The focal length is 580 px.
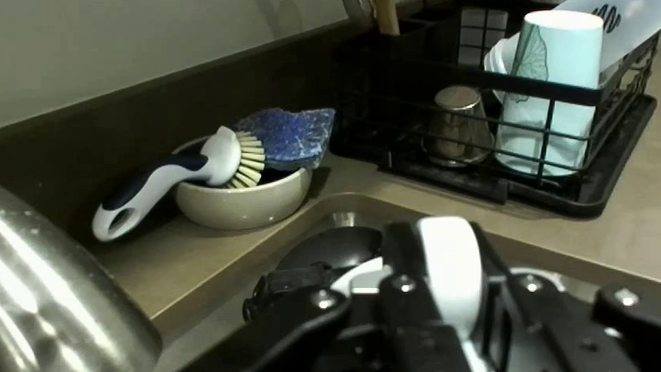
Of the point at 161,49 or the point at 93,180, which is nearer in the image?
the point at 93,180

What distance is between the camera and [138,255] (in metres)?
0.471

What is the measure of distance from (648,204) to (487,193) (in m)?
0.150

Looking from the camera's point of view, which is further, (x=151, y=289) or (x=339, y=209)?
(x=339, y=209)

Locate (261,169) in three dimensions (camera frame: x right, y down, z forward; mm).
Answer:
(-61, -15, 513)

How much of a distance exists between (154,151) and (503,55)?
36.0 cm

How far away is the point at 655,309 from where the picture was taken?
0.378 ft

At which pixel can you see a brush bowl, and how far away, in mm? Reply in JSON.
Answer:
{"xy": [245, 200], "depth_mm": 477}

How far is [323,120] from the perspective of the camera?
52.0 centimetres

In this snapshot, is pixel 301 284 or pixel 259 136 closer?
pixel 301 284

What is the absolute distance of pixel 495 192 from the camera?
1.739ft

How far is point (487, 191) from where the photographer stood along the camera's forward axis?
21.00 inches

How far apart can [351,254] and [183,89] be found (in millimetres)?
249

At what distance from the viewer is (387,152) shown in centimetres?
59.3

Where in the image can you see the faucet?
(9,302)

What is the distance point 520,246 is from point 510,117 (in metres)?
0.132

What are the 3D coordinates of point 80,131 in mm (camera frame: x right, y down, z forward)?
(-206, -45, 478)

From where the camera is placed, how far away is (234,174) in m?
0.504

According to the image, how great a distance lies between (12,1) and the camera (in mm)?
430
